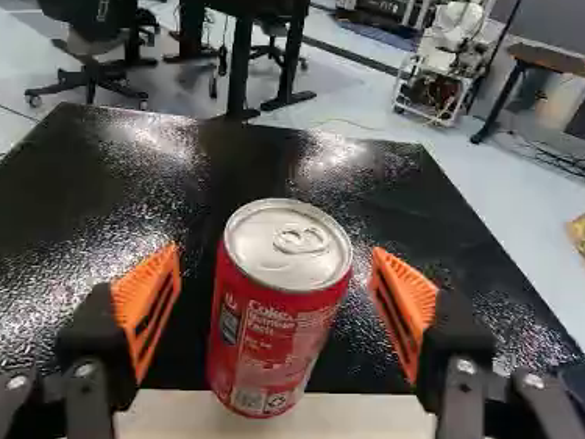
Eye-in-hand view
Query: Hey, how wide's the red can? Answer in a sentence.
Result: The estimated width of the red can is 0.051 metres.
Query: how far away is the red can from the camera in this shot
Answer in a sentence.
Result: The red can lies at roughly 0.151 metres from the camera.
